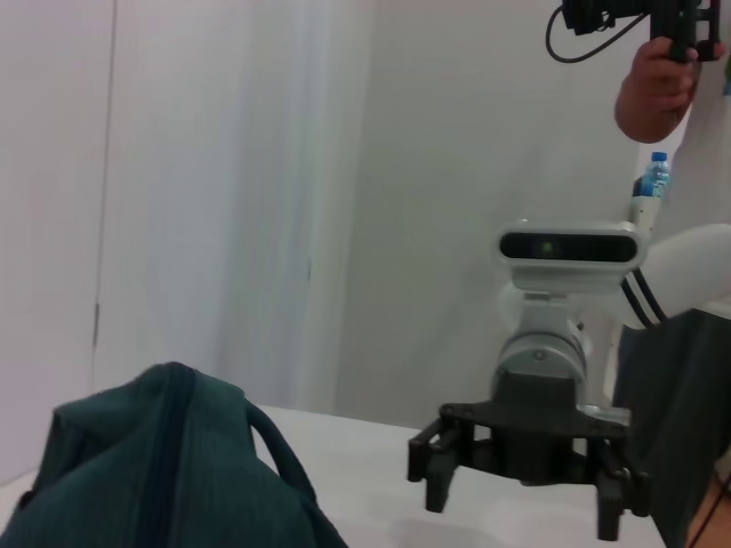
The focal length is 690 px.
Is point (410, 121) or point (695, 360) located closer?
point (695, 360)

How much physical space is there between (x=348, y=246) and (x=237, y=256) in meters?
0.724

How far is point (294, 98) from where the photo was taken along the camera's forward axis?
1.199 meters

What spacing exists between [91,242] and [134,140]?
122 millimetres

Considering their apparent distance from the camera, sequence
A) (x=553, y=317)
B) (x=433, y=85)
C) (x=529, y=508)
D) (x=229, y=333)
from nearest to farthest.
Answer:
(x=553, y=317) → (x=529, y=508) → (x=229, y=333) → (x=433, y=85)

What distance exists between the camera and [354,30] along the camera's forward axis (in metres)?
1.518

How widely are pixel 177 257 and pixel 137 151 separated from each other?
16.6 centimetres

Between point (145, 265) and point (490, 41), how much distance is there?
1198mm

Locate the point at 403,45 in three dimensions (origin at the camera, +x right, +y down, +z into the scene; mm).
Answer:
(111, -565, 1700)

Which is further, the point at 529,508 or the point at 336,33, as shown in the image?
the point at 336,33

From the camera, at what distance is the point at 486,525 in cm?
65.4

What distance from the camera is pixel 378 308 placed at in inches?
70.18

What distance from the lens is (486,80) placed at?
5.615 feet

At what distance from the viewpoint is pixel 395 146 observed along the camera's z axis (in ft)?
5.695

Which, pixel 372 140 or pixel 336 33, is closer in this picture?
pixel 336 33

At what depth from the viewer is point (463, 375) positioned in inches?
70.67

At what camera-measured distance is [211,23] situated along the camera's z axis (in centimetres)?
86.7

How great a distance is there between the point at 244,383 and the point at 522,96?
1.022 meters

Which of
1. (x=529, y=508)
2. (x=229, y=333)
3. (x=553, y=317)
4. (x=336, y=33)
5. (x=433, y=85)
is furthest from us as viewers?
(x=433, y=85)

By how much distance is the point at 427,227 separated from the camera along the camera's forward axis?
1.757m

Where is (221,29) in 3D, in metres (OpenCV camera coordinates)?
(-0.174, -0.317, 0.894)

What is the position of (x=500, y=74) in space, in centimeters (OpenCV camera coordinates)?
(34.9, -49.5, 170.8)

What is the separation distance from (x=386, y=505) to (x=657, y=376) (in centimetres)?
67.0
